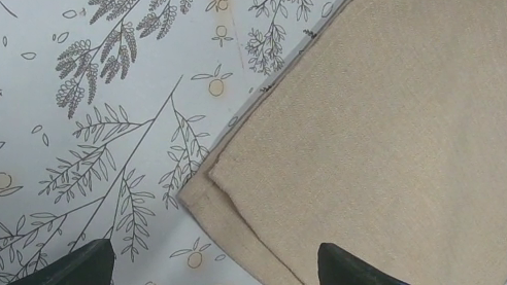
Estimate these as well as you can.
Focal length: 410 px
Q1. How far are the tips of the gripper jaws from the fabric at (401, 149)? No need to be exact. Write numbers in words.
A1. one hundred seventy-six millimetres

